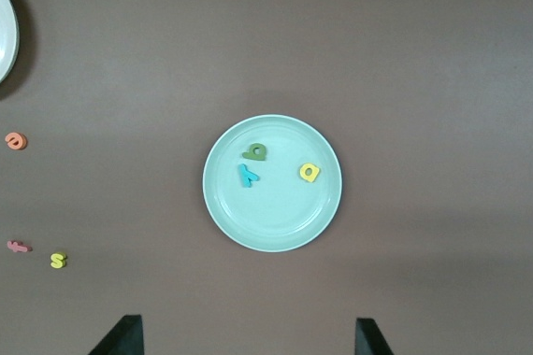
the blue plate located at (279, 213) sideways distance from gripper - right: 18 mm
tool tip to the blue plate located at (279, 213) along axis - 381 mm
